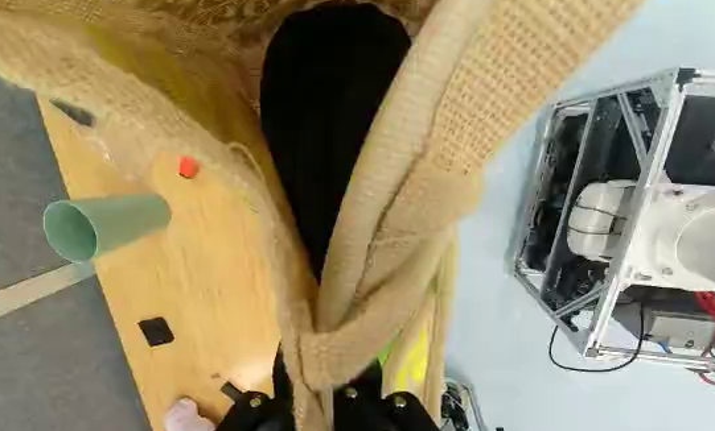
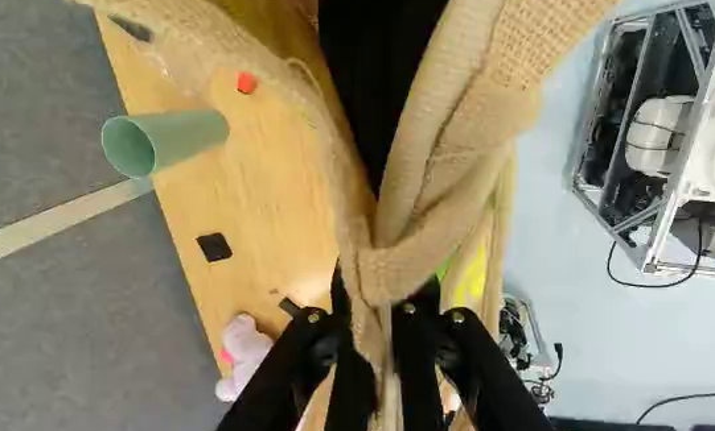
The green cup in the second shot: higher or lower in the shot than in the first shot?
Higher
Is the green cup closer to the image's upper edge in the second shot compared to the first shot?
Yes
